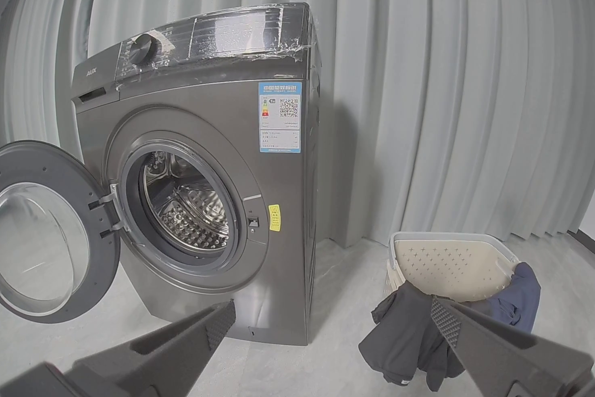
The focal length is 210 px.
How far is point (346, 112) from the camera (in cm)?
85.0
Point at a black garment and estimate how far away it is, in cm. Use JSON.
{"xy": [406, 339], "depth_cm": 37.5}
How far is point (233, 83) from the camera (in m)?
0.287
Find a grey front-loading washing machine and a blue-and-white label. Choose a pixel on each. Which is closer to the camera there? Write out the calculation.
Grey front-loading washing machine: at (193, 186), depth ≈ 69.8 cm
Blue-and-white label: at (279, 100), depth ≈ 30.1 cm
Depths: 30.1 < 69.8
Closer to the camera: blue-and-white label
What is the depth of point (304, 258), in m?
0.427
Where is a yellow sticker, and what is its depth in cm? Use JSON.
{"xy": [274, 210], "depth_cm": 37.7}
